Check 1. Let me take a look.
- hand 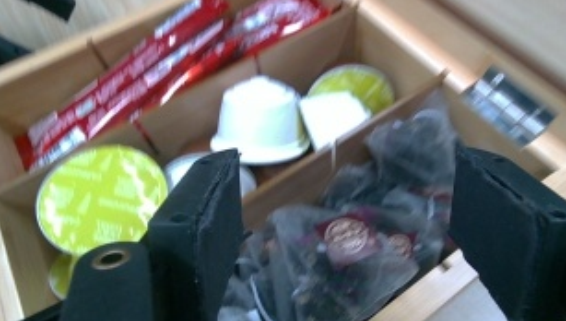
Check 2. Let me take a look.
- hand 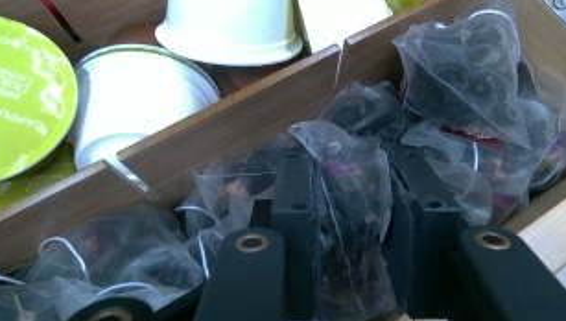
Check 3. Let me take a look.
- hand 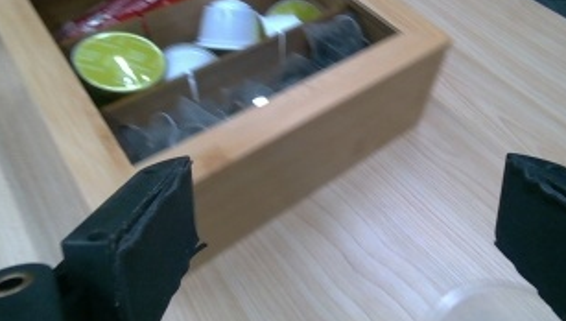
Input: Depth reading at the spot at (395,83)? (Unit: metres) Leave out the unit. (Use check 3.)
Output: 0.246
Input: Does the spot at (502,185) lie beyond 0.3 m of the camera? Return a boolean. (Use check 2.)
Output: false
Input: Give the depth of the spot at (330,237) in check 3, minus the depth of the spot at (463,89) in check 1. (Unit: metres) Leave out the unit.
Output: 0.077
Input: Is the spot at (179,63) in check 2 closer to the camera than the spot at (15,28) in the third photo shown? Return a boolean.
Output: true
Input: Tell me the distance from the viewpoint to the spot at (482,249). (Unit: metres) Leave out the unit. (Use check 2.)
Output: 0.063
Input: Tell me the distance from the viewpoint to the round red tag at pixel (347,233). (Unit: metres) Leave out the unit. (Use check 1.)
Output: 0.158
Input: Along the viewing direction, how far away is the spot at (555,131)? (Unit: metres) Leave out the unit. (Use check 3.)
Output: 0.316
